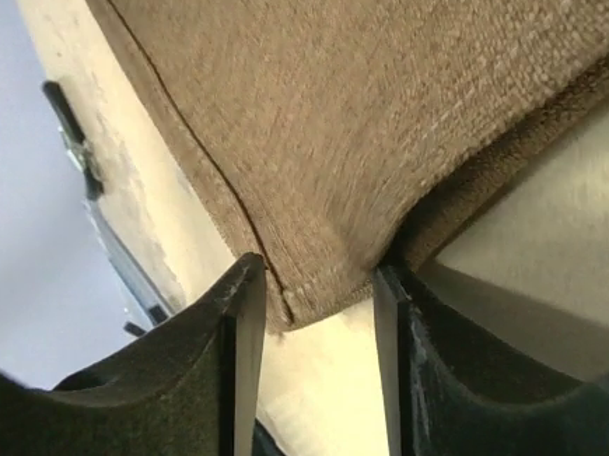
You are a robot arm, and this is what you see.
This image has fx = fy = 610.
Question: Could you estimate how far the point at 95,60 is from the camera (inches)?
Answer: 13.9 inches

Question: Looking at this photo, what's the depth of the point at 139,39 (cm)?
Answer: 20.1 centimeters

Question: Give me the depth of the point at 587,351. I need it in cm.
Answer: 10.7 centimeters

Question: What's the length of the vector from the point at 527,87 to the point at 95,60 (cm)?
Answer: 31.9 centimeters

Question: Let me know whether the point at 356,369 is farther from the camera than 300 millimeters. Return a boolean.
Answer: false

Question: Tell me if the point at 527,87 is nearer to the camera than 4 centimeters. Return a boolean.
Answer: false

